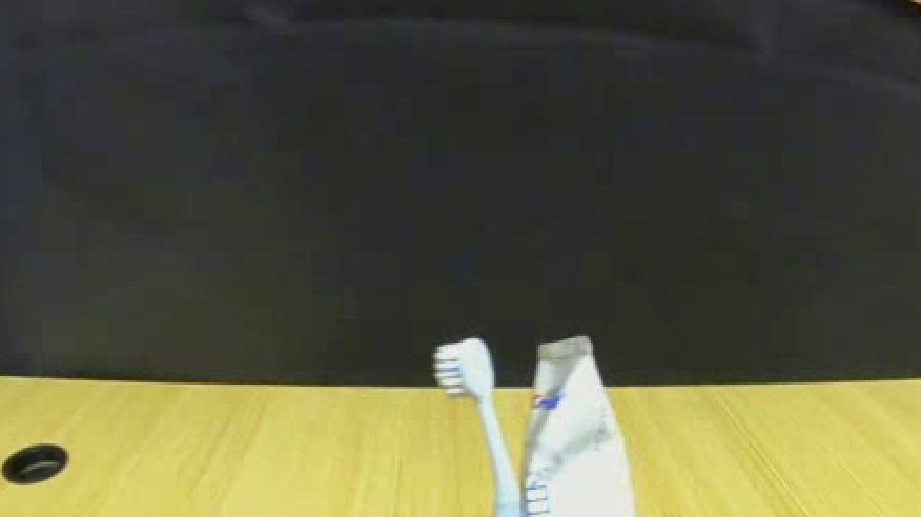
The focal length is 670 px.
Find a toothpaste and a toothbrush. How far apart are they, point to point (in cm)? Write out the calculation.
Toothpaste: at (579, 476), depth ≈ 22.9 cm
Toothbrush: at (457, 360), depth ≈ 22.7 cm
Difference across the image ≈ 6.2 cm
Depth difference = 22.9 - 22.7 = 0.2 cm
Total distance = √(difference across the image² + depth difference²) = √(6.2² + 0.2²) = 6.2 cm
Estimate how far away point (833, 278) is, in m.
0.606
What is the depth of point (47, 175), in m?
0.448
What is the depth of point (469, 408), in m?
0.574
